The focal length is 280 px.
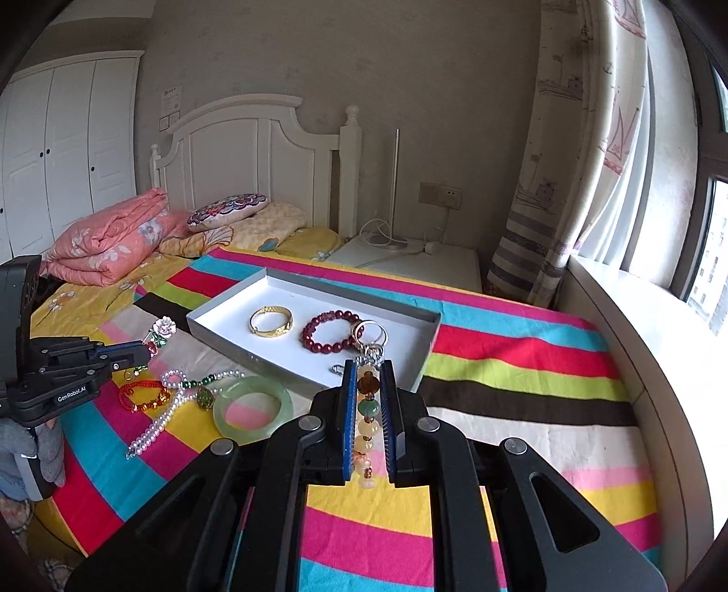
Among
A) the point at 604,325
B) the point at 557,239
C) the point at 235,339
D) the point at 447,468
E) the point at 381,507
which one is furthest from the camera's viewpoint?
the point at 557,239

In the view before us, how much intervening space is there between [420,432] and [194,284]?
0.519 meters

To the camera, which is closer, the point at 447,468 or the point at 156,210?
the point at 447,468

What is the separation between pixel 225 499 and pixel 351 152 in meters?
1.206

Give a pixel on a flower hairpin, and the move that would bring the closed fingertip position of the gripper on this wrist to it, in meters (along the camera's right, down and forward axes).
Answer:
(162, 329), offset (-0.189, -0.010, 0.079)

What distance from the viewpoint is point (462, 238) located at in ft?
3.714

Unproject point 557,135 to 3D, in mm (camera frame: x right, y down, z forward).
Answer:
(557, -480, 568)

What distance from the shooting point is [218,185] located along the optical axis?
133.5 cm

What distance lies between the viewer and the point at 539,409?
0.835 ft

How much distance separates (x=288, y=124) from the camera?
1071mm

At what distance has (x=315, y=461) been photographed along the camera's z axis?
6.3cm

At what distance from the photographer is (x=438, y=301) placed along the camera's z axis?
44.8 cm

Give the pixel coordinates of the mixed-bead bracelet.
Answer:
(367, 411)

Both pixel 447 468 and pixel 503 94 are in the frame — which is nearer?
pixel 447 468

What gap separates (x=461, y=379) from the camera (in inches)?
11.63

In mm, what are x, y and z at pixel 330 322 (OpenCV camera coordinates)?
(-48, 30, 379)

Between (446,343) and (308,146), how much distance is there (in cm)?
111.3

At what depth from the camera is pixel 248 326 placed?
358mm

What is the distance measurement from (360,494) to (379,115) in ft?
4.031
